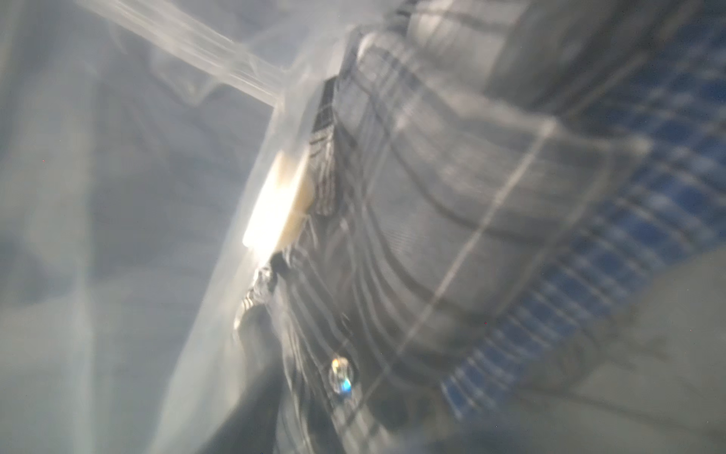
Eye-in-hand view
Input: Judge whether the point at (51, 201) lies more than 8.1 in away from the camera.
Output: Yes
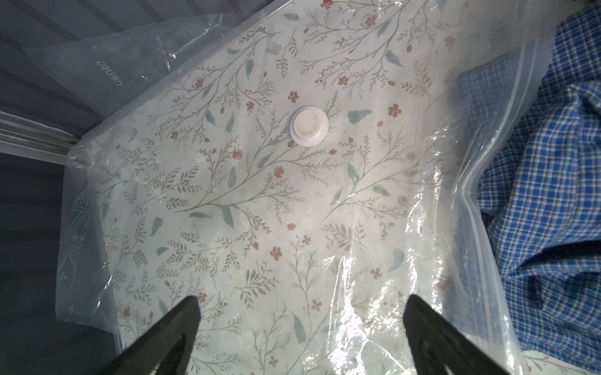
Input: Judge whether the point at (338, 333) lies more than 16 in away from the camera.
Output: No
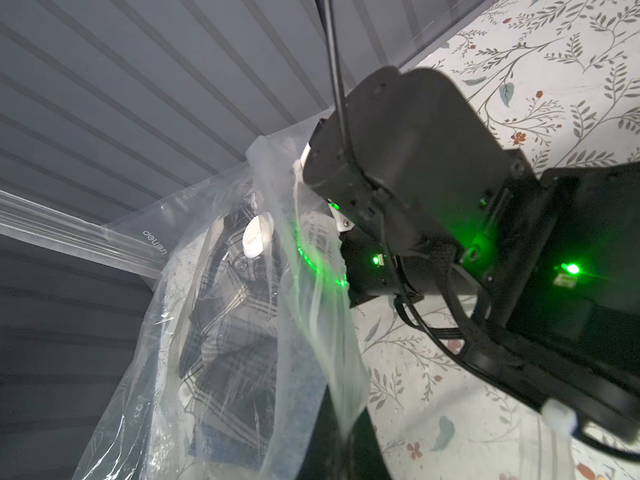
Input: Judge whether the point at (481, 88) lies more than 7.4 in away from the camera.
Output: Yes
